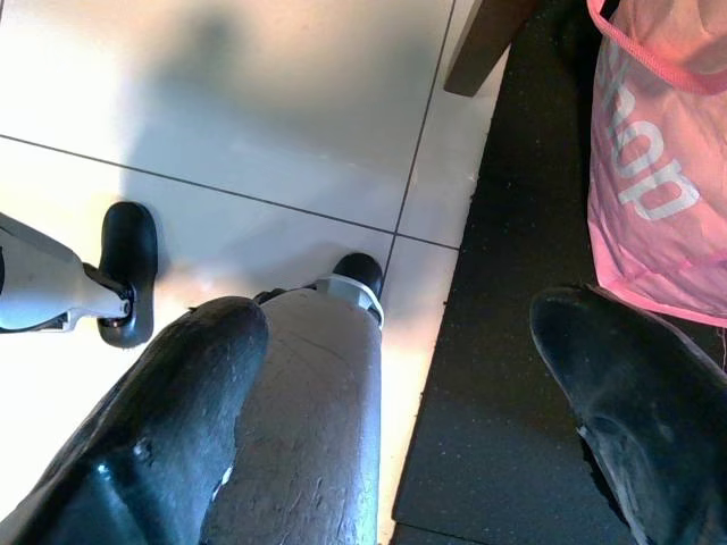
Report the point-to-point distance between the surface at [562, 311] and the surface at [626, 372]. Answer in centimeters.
2.0 centimeters

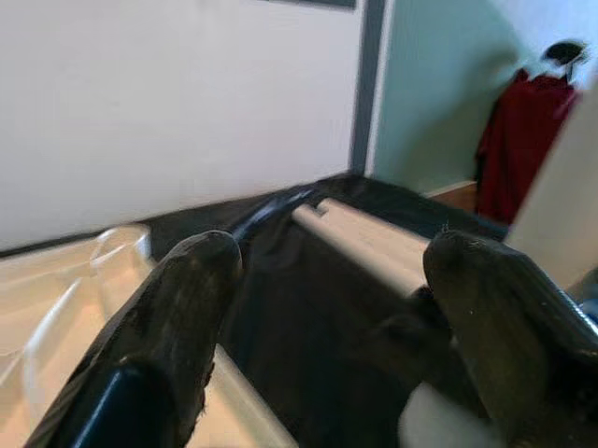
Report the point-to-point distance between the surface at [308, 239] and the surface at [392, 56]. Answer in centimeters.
59.1 centimeters

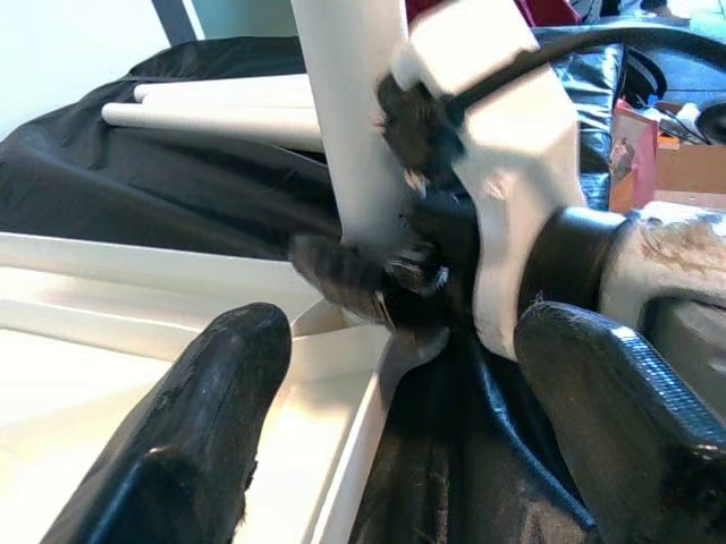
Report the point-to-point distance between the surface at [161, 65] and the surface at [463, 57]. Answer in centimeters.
59.5 centimeters

